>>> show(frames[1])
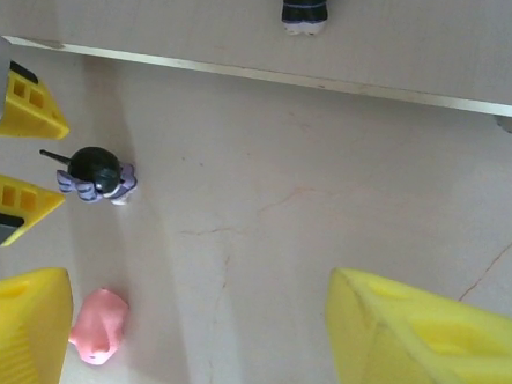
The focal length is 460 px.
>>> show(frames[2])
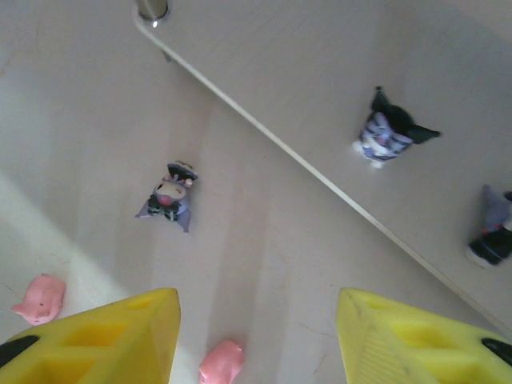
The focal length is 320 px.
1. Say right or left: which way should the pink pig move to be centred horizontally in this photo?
Right
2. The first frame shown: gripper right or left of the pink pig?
Right
